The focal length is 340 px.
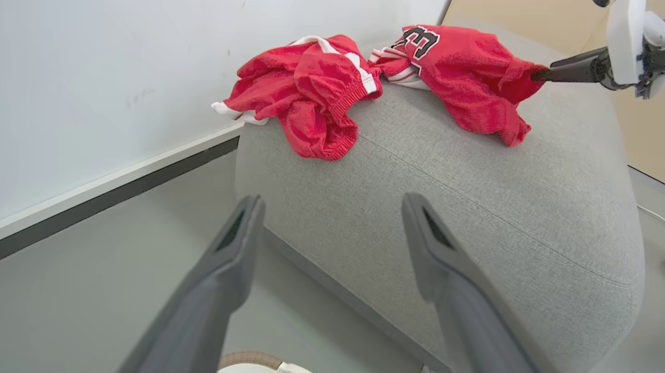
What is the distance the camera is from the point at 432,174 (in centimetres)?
41.1

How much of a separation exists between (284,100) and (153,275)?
383 millimetres

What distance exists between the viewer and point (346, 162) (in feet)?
1.430

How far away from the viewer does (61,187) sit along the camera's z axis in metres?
0.546

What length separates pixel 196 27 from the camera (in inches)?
23.36

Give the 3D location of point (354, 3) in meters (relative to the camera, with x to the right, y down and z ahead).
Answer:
(0.064, -0.535, 0.971)

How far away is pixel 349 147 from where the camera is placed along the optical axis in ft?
1.411

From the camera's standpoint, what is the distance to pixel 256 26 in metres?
0.715

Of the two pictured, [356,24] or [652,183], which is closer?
[356,24]

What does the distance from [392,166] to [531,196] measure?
0.536 feet

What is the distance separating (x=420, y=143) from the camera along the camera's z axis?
43.0 centimetres

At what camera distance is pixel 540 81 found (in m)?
0.411

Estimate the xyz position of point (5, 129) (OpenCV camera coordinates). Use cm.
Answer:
(-44.0, -7.7, 43.0)

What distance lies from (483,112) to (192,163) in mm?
624

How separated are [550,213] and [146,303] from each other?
0.580 m

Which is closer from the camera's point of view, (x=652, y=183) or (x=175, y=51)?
(x=175, y=51)

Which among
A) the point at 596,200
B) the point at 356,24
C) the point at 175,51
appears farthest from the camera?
the point at 356,24

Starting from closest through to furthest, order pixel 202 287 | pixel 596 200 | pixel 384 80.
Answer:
pixel 202 287 < pixel 596 200 < pixel 384 80

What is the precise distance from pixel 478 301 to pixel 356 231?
0.386 meters

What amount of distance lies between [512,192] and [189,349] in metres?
0.412

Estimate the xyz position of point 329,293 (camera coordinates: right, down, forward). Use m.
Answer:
(-0.006, 0.197, 0.631)

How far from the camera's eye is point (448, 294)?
78 mm

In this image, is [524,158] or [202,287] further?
[524,158]
